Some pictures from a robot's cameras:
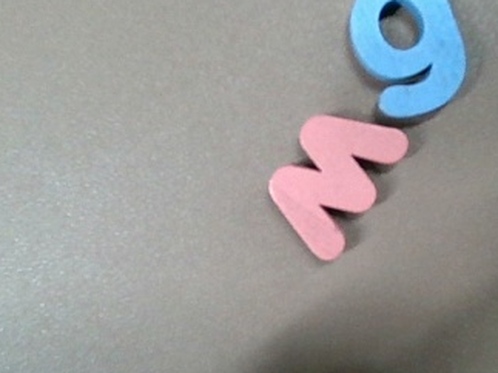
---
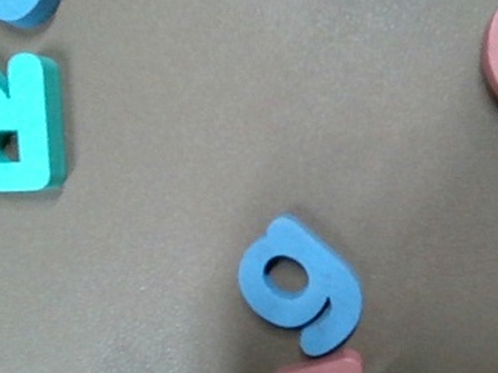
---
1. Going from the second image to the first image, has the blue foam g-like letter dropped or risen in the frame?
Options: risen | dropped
risen
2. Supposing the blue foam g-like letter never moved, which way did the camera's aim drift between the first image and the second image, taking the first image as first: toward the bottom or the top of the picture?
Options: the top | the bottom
the top
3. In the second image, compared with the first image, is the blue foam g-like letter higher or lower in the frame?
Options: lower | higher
lower
